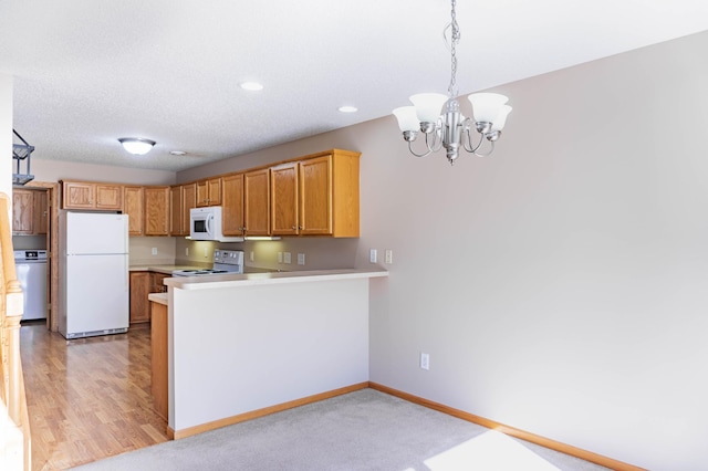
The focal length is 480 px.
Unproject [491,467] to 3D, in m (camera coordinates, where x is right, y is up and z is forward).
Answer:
(0.78, -1.32, 2.70)

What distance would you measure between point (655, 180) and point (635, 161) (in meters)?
0.15

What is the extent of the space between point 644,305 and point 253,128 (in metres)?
3.45

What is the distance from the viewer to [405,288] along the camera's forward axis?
12.7 feet

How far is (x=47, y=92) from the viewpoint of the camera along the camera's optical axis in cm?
333

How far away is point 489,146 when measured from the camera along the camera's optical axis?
3.26 metres

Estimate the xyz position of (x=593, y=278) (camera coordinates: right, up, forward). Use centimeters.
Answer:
(139, -25, 277)

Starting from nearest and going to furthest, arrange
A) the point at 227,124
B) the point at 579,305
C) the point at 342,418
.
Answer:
the point at 579,305, the point at 342,418, the point at 227,124

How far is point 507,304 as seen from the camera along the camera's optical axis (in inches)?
125

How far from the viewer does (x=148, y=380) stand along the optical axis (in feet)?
14.1

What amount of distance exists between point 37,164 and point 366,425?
224 inches

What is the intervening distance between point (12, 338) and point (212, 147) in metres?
3.73

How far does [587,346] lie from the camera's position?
9.13ft

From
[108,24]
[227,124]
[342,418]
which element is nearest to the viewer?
[108,24]

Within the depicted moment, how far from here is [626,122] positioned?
2646mm

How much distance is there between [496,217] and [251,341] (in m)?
1.94

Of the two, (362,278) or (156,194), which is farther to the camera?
(156,194)

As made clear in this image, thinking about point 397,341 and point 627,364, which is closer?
point 627,364

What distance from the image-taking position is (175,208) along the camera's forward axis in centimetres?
688

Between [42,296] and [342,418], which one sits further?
[42,296]

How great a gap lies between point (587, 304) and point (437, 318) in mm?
1135

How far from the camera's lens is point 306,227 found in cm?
434

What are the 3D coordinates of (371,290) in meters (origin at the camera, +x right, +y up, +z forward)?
(0.15, -0.48, 4.17)
